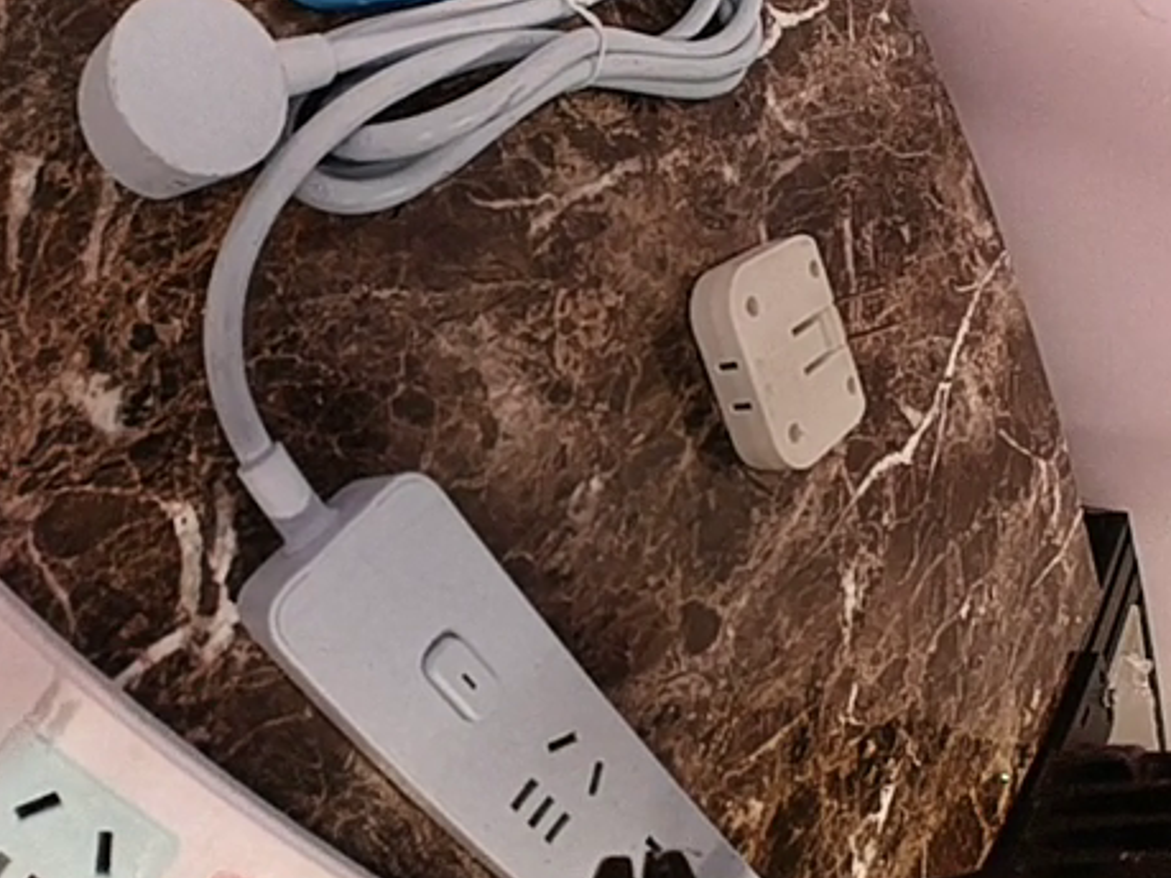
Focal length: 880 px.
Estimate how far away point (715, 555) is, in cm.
25.3
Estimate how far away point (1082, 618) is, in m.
0.470
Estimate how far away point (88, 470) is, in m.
0.142
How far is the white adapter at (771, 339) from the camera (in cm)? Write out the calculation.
Actual span: about 6.7 cm
Edges: (743, 254), (813, 464)
Apparent span = sqrt((813 - 743)^2 + (464 - 254)^2) = 221 px
Depth = focal length * actual span / apparent span = 880 * 6.7 / 221 = 26.7 cm
